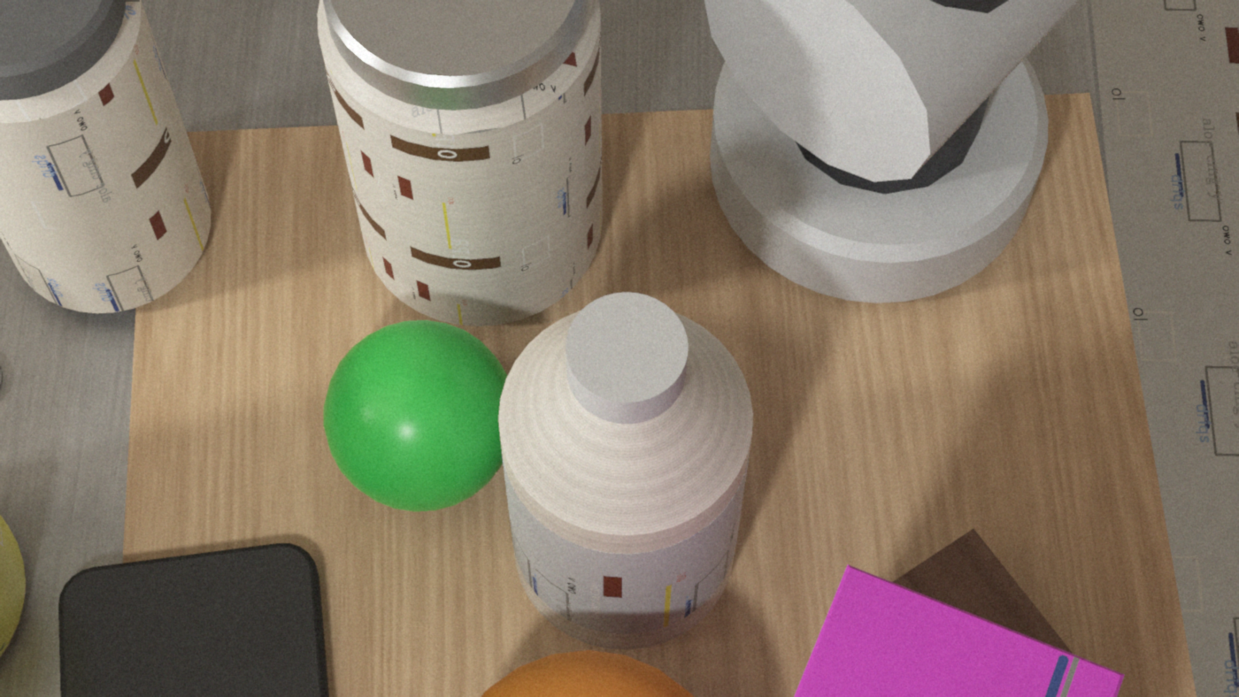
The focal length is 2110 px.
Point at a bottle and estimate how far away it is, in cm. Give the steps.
Position in the image: (625, 471)
Endpoints: (505, 483), (748, 458)
Apparent size = sqrt((748 - 505)^2 + (483 - 458)^2) = 244 px
Real size ≈ 6.4 cm
Distance from the camera = focal length * real size / apparent size = 2110 * 6.4 / 244 = 55.3 cm
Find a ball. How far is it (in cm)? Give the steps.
Position in the image: (416, 415)
Endpoints: (408, 510), (420, 320)
Apparent size = sqrt((420 - 408)^2 + (510 - 320)^2) = 190 px
Real size ≈ 5.5 cm
Distance from the camera = focal length * real size / apparent size = 2110 * 5.5 / 190 = 61.1 cm
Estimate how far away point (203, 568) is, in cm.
62.7
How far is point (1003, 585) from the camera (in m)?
0.602
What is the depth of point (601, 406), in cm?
51.6
